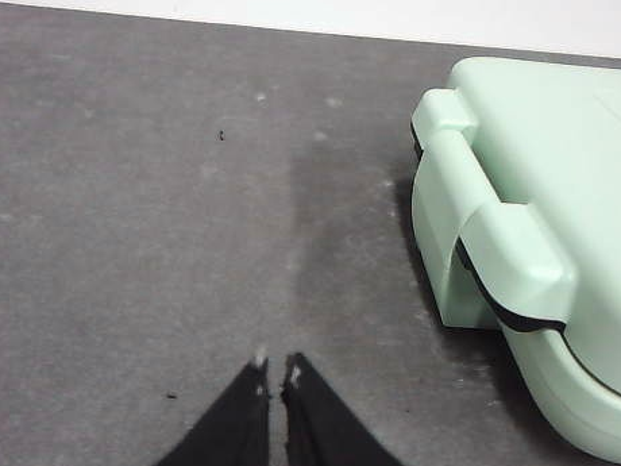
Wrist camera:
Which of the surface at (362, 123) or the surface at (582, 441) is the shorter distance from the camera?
the surface at (582, 441)
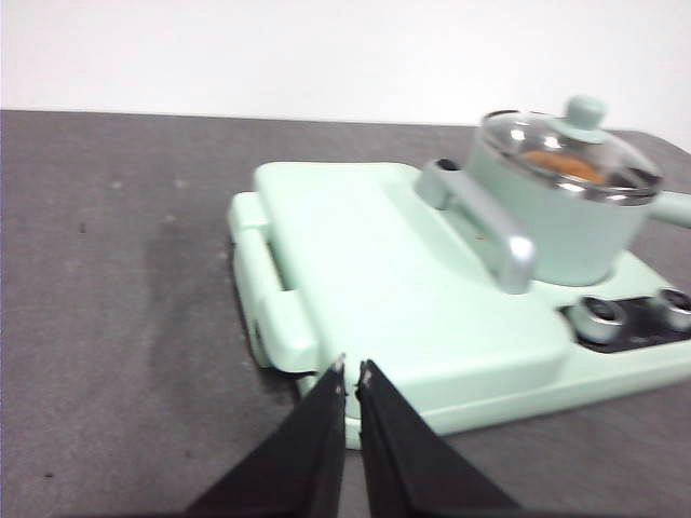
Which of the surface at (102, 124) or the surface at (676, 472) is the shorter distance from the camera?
the surface at (676, 472)
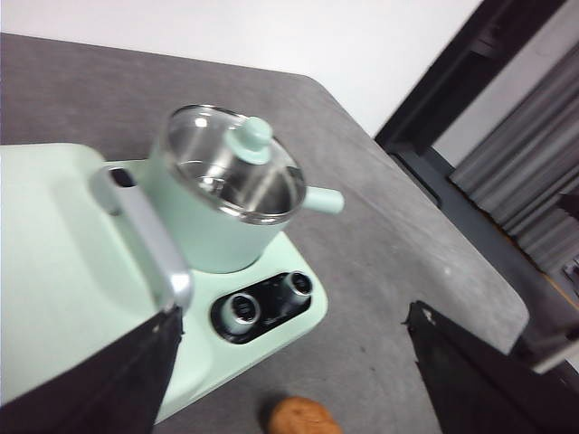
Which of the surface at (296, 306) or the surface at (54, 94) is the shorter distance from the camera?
the surface at (296, 306)
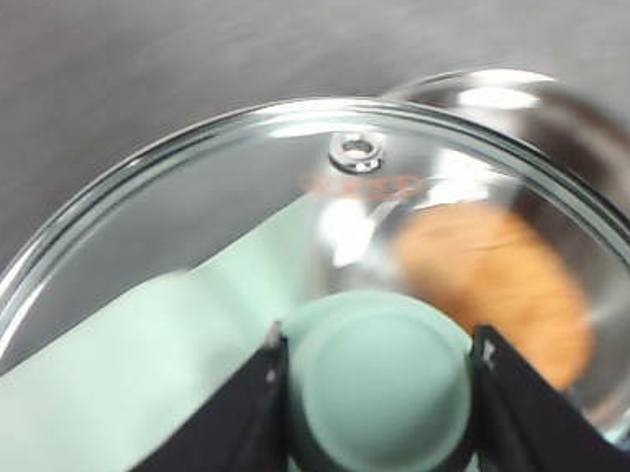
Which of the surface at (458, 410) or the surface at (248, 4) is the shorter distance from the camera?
the surface at (458, 410)
